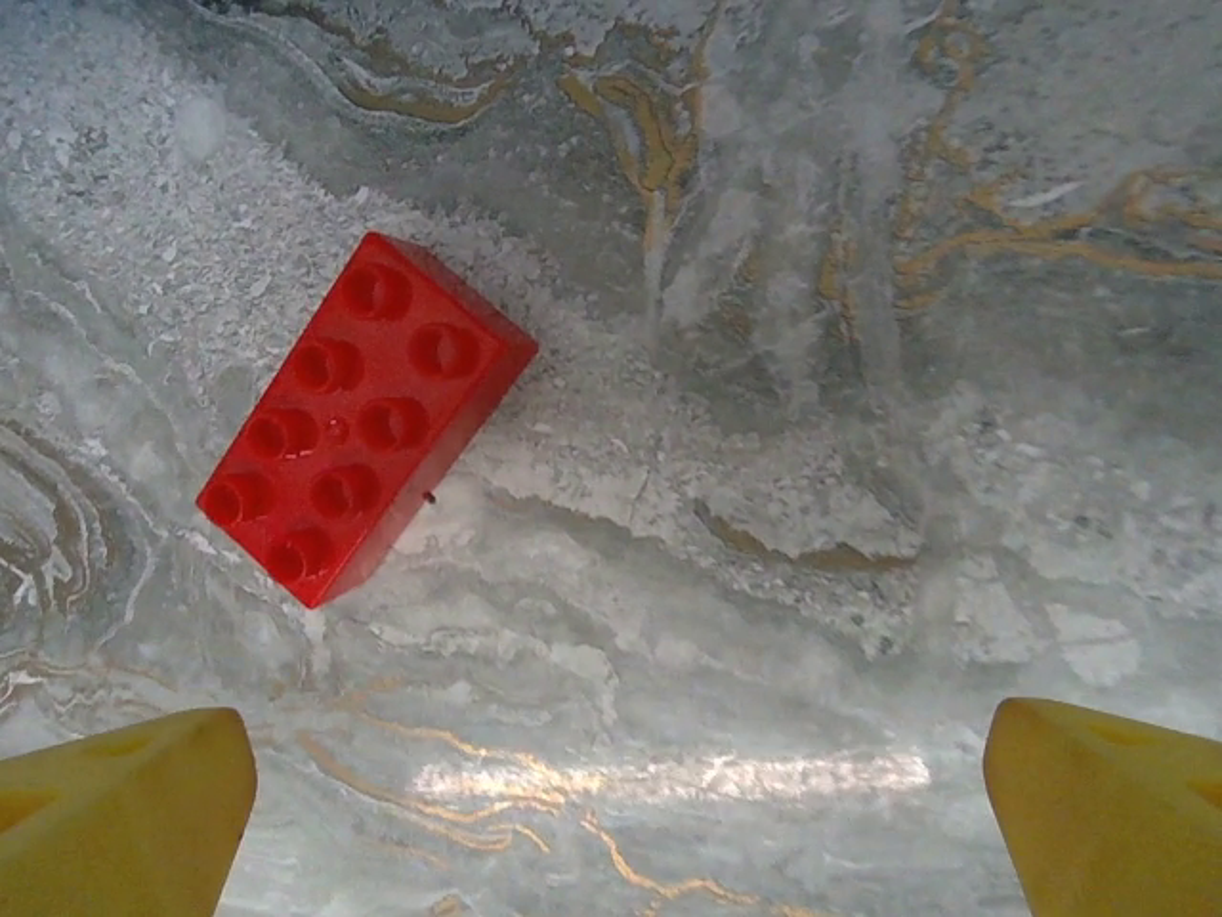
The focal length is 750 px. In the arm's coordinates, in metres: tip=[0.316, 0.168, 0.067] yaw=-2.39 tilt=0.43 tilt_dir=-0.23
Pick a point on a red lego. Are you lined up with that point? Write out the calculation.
Red lego: pixel (405, 358)
Where the gripper would land: (686, 621)
Offset right in the picture ≈ -0.043 m
Offset up in the picture ≈ 0.050 m
Picture right, in the arm's axes = (cos(yaw), sin(yaw)) = (cos(-2.39), sin(-2.39)) = (-0.731, -0.683)
Picture up, in the arm's axes = (-sin(yaw), cos(yaw)) = (0.683, -0.731)
Move = offset right · picture right + offset up · picture up = -0.043 · (-0.731, -0.683) + 0.050 · (0.683, -0.731) = (0.066, -0.007) m
Target = tip + move = (0.316, 0.168) + (0.066, -0.007) = (0.382, 0.161) m
Distance to move = √(0.066² + (-0.007)²) = 0.066 m
Lined up (within 0.02 m)? 0.066 ≥ 0.02, so no
